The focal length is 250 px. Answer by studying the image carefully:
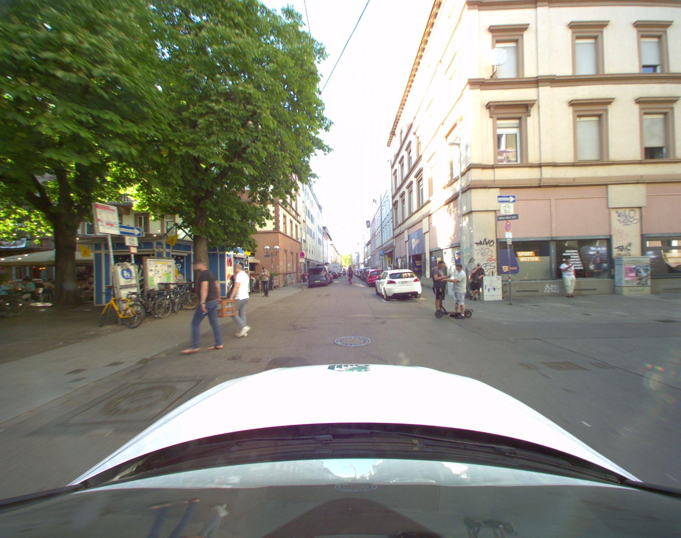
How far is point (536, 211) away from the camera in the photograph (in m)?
11.4

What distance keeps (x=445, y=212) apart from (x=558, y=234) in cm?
514

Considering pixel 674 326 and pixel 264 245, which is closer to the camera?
pixel 674 326

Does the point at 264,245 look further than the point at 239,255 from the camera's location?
Yes

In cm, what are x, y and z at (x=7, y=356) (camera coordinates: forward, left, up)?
(514, 681, -177)

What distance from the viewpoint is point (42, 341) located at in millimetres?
6155

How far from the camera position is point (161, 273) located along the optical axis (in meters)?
9.00

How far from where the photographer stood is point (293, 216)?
2918 cm

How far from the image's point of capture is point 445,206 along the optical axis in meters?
14.4

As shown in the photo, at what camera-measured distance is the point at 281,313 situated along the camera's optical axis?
9.19 metres

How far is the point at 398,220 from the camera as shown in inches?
1068

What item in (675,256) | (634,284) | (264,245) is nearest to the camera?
(634,284)

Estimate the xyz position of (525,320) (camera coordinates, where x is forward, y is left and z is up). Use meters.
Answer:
(7.14, -5.04, -1.47)

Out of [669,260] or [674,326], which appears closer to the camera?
[674,326]

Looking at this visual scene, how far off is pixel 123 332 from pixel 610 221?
18.5 m

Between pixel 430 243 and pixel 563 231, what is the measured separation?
696 centimetres

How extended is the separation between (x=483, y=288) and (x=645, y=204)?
27.0ft

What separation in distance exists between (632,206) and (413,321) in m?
12.2

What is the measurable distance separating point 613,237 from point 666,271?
13.7ft

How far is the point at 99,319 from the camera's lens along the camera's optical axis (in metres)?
8.26

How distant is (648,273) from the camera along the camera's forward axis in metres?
11.1

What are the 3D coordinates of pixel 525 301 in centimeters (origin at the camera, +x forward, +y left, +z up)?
(1010, -714, -135)

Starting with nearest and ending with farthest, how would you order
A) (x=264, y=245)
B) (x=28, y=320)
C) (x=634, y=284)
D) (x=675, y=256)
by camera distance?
(x=28, y=320), (x=634, y=284), (x=675, y=256), (x=264, y=245)
